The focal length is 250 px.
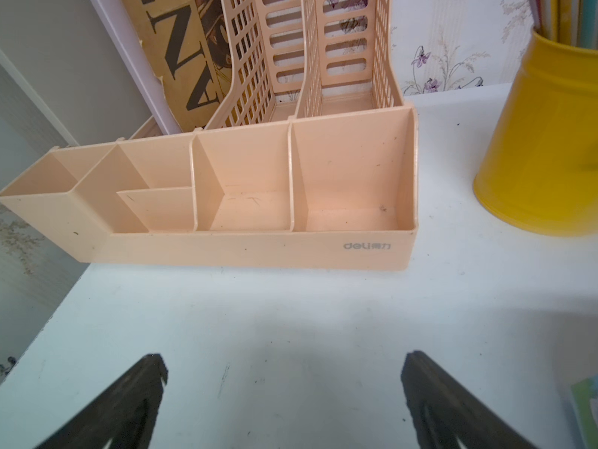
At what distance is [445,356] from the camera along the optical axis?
15.9cm

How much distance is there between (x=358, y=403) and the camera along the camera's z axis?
14.9 cm

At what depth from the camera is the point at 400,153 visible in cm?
19.1

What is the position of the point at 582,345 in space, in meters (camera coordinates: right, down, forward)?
(0.160, 0.064, 0.153)

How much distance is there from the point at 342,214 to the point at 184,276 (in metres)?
0.155

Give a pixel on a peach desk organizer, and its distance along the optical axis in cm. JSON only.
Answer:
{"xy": [241, 195], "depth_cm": 23.6}

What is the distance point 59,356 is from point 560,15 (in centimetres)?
40.1

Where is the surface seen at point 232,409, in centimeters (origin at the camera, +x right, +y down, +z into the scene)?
(-4.2, 10.7, 15.5)

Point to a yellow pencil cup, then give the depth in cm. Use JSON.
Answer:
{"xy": [570, 135], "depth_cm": 15.6}

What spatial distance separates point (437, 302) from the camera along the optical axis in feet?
0.589

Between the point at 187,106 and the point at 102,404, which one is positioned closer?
the point at 102,404

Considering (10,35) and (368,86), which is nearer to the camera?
(10,35)

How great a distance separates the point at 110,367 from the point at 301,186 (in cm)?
19.8

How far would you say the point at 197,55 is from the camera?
227mm

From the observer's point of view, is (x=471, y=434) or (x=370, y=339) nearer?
(x=471, y=434)

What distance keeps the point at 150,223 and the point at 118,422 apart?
0.659 feet

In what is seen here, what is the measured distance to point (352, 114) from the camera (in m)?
0.174

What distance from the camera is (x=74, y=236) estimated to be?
21.4cm

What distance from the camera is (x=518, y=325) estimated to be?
0.164 meters
